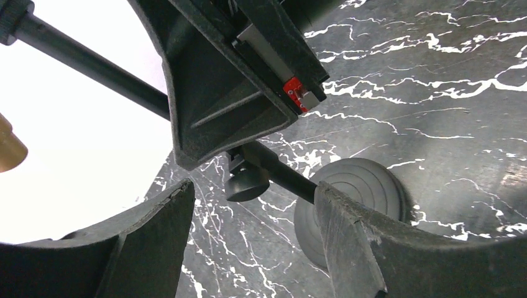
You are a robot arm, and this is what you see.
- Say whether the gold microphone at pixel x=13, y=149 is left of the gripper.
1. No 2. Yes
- 2
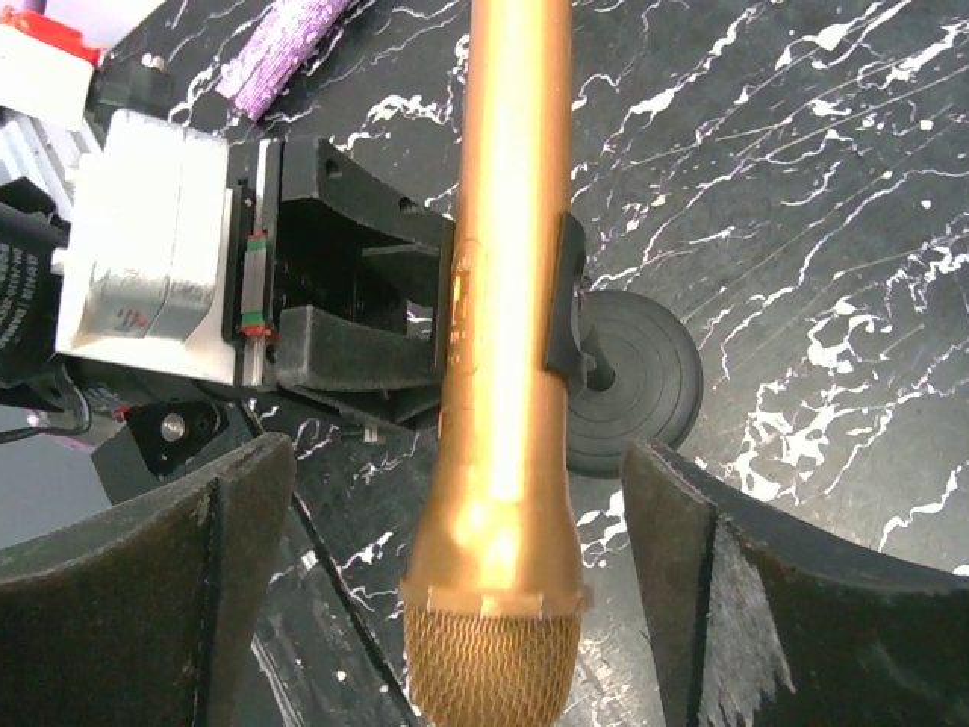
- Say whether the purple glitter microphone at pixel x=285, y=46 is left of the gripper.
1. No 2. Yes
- 2
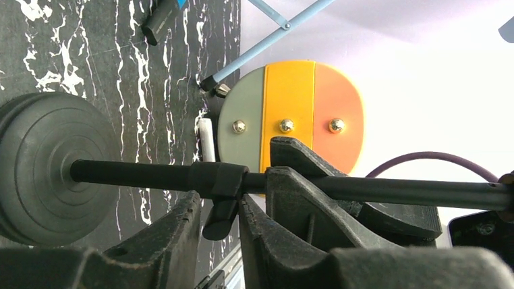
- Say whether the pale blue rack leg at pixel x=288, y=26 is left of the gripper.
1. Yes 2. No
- 2
